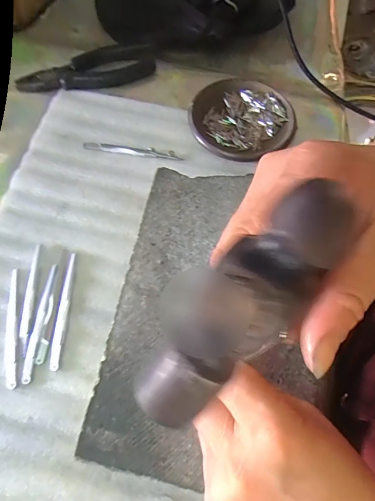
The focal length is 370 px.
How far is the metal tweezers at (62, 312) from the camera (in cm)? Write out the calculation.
Edges: (74, 253), (52, 371)
True size parallel to the image plane ≈ 10.6 cm
Apparent size = √((74 − 52)² + (371 − 253)²) = 120 px
Distance from the camera = focal length × true size ÷ apparent size = 370 × 10.6 ÷ 120 = 32.7 cm
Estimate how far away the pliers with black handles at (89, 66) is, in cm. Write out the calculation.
Edges: (15, 82), (156, 66)
True size parallel to the image plane ≈ 16.6 cm
Apparent size = √((156 − 15)² + (82 − 66)²) = 142 px
Distance from the camera = focal length × true size ÷ apparent size = 370 × 16.6 ÷ 142 = 43.3 cm
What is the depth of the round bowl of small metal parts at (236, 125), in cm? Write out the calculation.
Edges: (187, 118), (296, 118)
True size parallel to the image plane ≈ 12.1 cm
Apparent size = 296 − 187 = 109 px
Distance from the camera = focal length × true size ÷ apparent size = 370 × 12.1 ÷ 109 = 41.1 cm
